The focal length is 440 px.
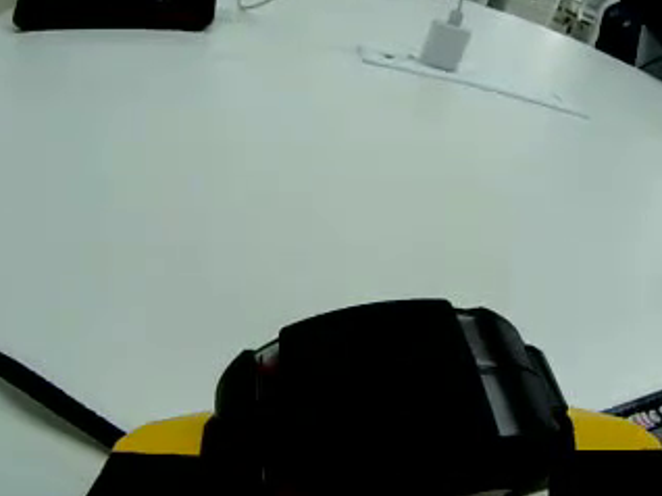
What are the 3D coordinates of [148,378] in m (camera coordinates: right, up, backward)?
(-0.069, -0.048, -0.149)

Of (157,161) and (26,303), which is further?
(157,161)

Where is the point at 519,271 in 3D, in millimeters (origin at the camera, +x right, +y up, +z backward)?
(106, -15, -234)

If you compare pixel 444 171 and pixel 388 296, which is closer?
pixel 388 296

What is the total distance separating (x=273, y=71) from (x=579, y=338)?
312 millimetres

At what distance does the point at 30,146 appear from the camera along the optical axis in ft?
0.733

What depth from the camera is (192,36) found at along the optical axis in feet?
1.263

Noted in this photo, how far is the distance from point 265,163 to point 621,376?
9.24 inches

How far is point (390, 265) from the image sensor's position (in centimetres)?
21.8

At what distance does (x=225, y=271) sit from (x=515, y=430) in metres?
0.148

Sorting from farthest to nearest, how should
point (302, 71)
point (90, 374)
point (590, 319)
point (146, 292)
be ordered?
point (302, 71), point (590, 319), point (146, 292), point (90, 374)

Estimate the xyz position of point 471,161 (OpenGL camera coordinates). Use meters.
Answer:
(0.105, 0.065, -0.314)

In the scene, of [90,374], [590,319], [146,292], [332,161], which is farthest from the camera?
[332,161]

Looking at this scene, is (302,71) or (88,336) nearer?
(88,336)

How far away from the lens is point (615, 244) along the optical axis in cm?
27.5

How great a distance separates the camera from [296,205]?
0.236 meters

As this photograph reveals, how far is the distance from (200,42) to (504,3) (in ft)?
9.689

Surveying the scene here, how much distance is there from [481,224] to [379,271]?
8.7cm

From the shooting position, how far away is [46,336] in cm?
14.8

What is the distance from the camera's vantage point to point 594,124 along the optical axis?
18.48 inches

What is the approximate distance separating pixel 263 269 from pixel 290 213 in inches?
1.71

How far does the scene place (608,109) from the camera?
54.1cm

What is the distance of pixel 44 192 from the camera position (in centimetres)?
20.1
